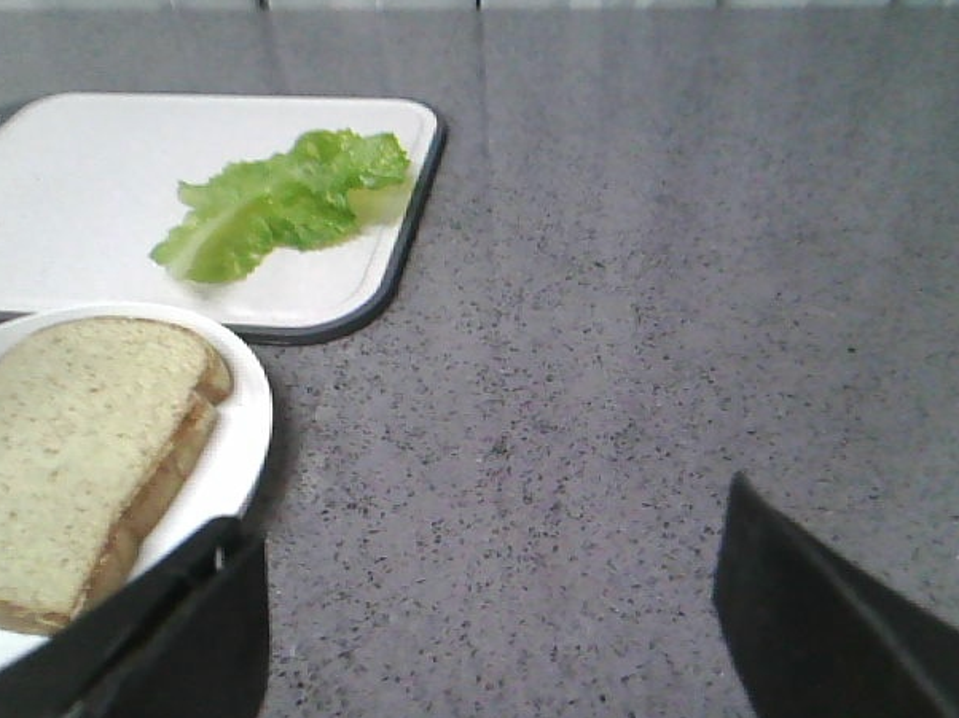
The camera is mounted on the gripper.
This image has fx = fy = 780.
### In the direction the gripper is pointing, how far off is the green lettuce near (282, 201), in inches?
13.1

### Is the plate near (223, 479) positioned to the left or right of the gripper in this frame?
left

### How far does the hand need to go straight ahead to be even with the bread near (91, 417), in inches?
7.5

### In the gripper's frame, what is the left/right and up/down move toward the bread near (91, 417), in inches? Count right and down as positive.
-6.2, 2.6

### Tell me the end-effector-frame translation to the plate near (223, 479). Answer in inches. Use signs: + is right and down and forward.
-4.0, 3.4, 6.9

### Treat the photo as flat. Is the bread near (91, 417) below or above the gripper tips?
above

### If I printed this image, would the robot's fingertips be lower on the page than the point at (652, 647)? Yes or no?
no

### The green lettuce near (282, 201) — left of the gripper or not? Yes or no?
yes

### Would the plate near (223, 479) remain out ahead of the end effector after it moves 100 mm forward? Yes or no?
yes

